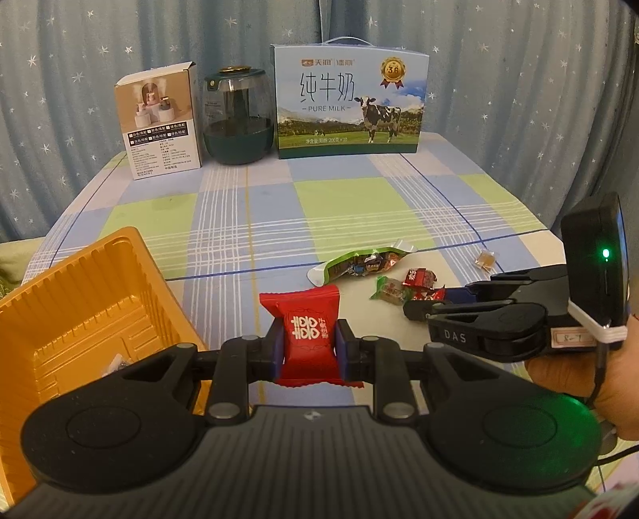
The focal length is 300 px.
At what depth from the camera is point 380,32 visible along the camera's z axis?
520mm

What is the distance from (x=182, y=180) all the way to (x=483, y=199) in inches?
19.87

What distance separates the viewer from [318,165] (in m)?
0.49

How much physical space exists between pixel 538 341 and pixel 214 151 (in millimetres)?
513

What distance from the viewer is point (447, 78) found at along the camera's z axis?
63.1 centimetres

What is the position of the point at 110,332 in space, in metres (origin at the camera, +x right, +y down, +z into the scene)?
(-0.203, 0.080, 0.243)

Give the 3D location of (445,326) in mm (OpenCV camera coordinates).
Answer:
(88, 48, 179)

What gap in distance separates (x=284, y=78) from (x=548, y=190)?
1.07 m

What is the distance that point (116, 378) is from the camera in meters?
0.06

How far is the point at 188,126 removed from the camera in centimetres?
43.8

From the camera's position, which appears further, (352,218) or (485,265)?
(352,218)

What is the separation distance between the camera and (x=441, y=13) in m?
0.50

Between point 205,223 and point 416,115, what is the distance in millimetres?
423

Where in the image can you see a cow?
(381,115)

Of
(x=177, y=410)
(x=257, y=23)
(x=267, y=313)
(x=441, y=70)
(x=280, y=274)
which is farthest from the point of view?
(x=441, y=70)

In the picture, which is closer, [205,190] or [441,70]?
[205,190]

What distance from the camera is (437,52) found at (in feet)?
1.87

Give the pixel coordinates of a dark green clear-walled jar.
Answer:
(237, 115)

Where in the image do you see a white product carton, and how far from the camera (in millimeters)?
(159, 127), 424 millimeters

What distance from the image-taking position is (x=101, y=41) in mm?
425

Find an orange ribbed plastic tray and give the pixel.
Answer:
(80,303)
